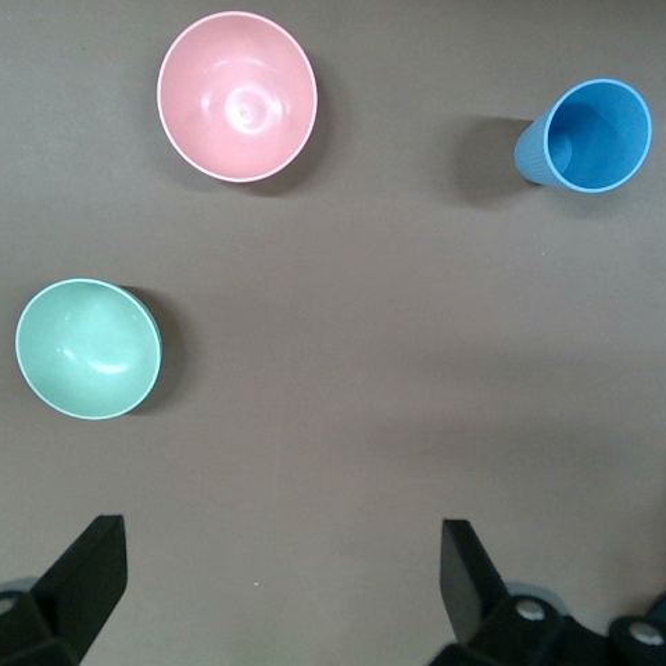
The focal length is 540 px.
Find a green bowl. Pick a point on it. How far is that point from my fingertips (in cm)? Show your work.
Where the fingertips would meet: at (288, 530), depth: about 16.4 cm
Green bowl: at (88, 339), depth: about 54.5 cm
Ahead = object depth - fingertip depth = 54.5 - 16.4 = 38.1 cm
Right of the fingertips: about -22.9 cm
Down from the fingertips: about -5.6 cm
Total distance = sqrt(ahead^2 + right^2 + down^2) = sqrt(38.1^2 + (-22.9)^2 + (-5.6)^2) = 44.8 cm
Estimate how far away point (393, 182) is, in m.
0.516
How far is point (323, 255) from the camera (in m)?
0.531
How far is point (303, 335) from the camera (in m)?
0.547
